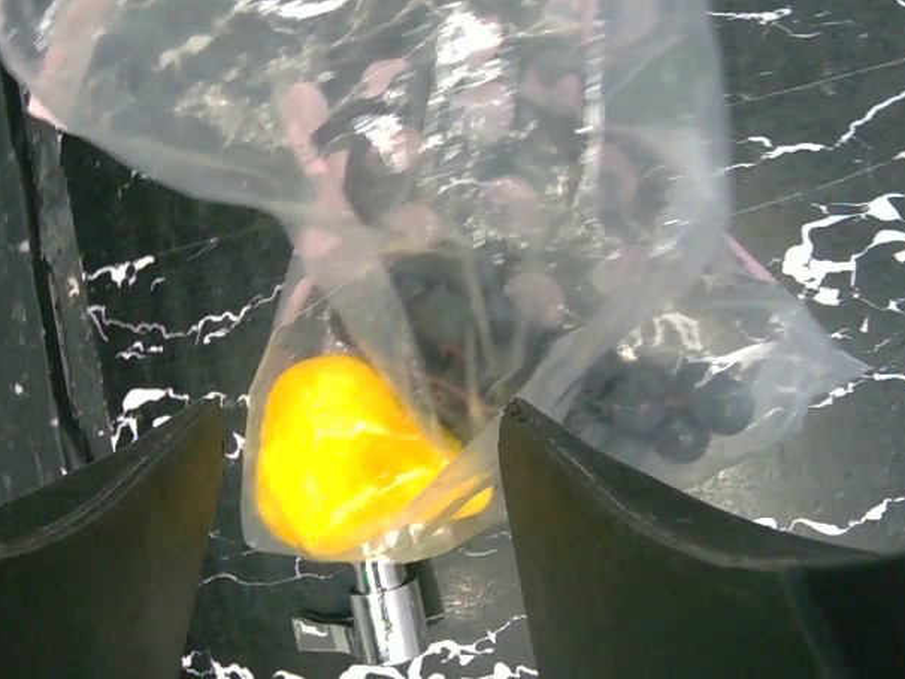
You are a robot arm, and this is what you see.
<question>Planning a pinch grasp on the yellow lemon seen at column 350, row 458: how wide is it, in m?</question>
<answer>0.064 m.</answer>
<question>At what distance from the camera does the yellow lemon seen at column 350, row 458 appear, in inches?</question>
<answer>8.8 in.</answer>
